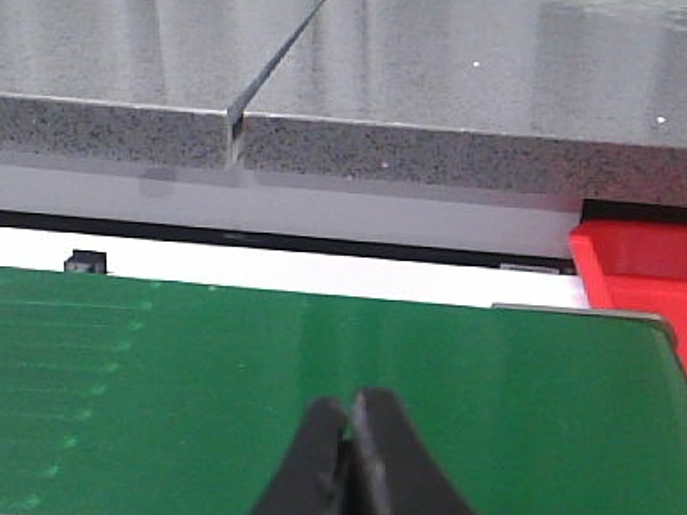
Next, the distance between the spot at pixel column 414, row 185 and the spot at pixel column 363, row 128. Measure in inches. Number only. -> 2.0
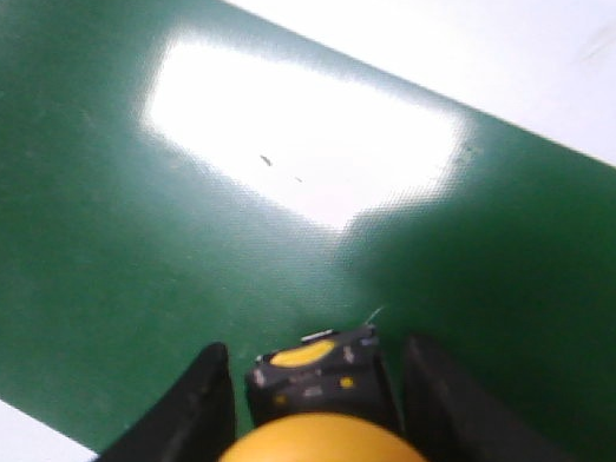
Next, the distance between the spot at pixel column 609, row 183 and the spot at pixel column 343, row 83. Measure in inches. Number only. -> 3.2
